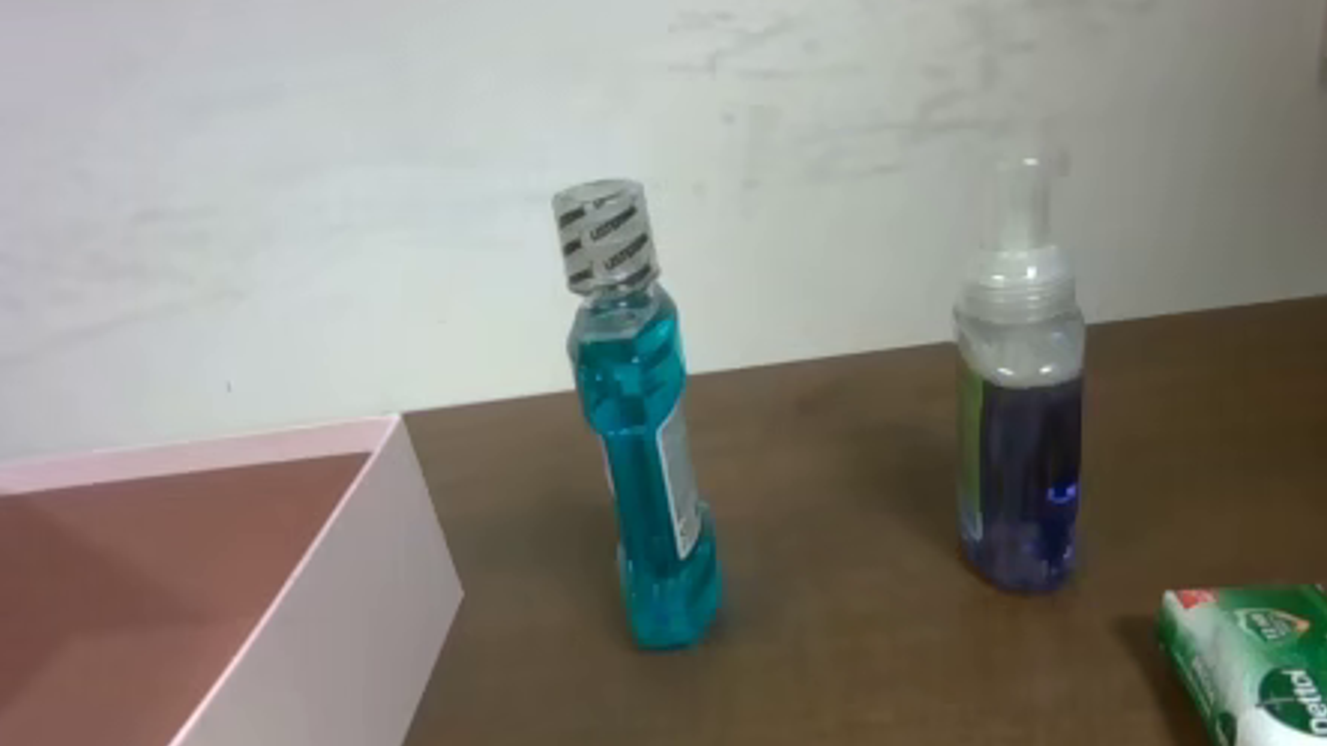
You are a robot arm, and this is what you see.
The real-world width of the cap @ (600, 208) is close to 3.0 centimetres.
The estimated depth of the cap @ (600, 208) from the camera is 32.1 centimetres.
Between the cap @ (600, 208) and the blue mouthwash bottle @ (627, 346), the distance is 4.6 centimetres.
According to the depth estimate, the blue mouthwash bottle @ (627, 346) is 32.7 centimetres from the camera.
